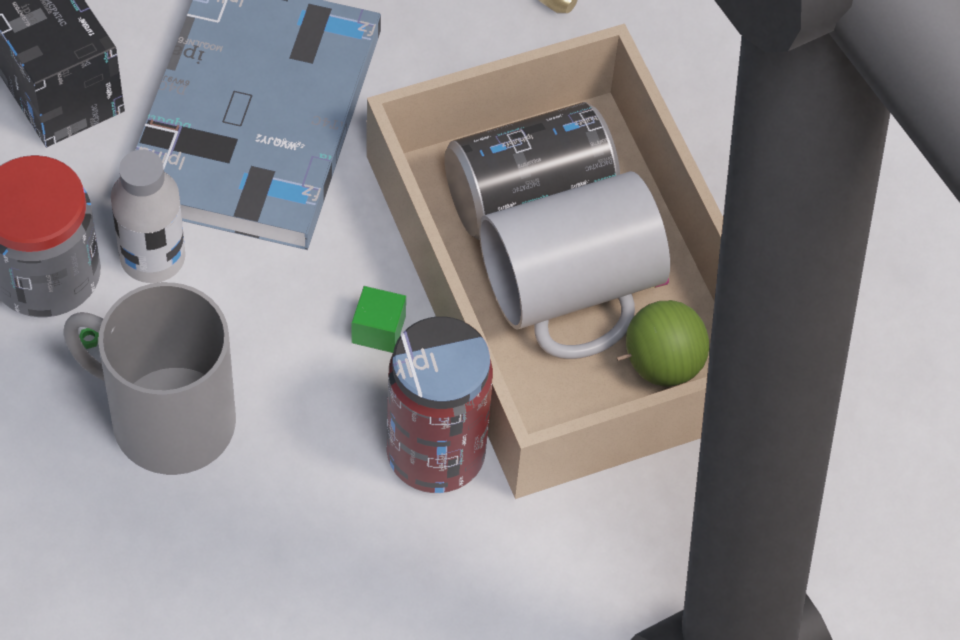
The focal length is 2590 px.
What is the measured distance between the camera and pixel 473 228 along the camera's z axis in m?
1.844

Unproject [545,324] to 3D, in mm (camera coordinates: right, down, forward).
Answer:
(46, 3, 1806)

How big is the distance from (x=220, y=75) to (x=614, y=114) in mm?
295

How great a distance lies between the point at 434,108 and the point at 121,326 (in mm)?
298

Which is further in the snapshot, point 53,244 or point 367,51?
point 367,51

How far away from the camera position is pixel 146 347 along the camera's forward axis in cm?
177.3

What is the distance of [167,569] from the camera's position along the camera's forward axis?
1.733 meters

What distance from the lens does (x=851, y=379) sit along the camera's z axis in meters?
1.829

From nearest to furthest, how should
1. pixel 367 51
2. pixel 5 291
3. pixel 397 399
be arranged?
pixel 397 399 → pixel 5 291 → pixel 367 51

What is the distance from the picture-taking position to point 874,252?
6.183ft

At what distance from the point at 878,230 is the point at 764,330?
2.133ft

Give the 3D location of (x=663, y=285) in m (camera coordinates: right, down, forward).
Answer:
(0.132, -0.025, 1.855)

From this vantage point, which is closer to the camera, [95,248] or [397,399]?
[397,399]

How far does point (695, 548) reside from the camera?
147.7 centimetres

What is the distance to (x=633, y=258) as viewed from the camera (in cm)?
177.4

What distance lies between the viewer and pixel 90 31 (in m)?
1.856

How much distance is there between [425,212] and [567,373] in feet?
0.498

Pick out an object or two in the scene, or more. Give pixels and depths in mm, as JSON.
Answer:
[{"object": "mug", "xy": [575, 257], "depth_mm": 1762}, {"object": "can", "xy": [528, 161], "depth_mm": 1823}]
